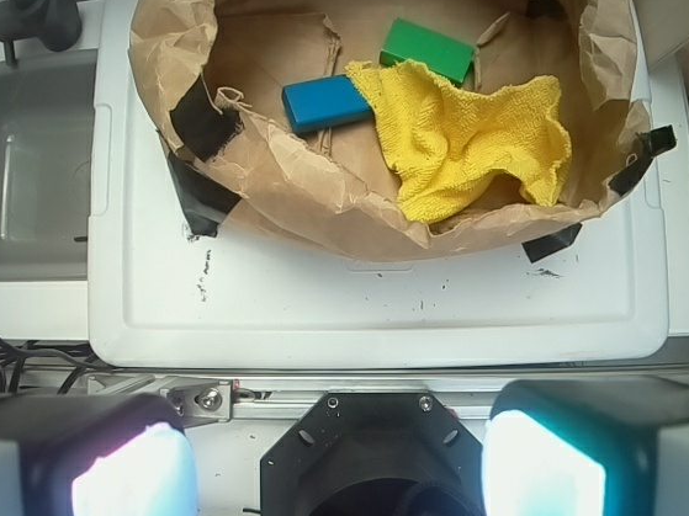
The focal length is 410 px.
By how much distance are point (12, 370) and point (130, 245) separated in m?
0.132

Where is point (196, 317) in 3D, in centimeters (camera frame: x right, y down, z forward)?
(-10.1, 4.0, 27.3)

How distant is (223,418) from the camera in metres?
0.264

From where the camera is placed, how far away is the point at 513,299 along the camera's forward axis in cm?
28.0

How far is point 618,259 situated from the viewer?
0.936 ft

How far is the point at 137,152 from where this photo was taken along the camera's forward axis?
0.283m

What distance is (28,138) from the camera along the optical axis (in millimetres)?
289

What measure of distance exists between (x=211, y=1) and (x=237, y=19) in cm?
11.4

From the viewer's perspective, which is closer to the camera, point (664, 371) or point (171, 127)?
point (171, 127)

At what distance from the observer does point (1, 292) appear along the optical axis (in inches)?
10.84

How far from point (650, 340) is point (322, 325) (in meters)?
0.231

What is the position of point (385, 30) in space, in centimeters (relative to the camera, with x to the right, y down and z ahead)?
(3.0, -16.5, 29.5)

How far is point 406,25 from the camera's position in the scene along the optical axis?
28.4cm

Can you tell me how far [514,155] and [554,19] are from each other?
105 mm

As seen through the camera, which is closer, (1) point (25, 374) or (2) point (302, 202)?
(2) point (302, 202)

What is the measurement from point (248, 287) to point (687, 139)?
344 mm

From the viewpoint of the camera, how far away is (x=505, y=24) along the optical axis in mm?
293

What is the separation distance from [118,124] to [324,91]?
0.498 feet

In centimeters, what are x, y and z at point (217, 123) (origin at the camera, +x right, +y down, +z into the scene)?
(-5.1, -5.5, 16.4)

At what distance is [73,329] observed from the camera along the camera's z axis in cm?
27.3

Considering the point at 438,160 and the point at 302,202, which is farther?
the point at 438,160
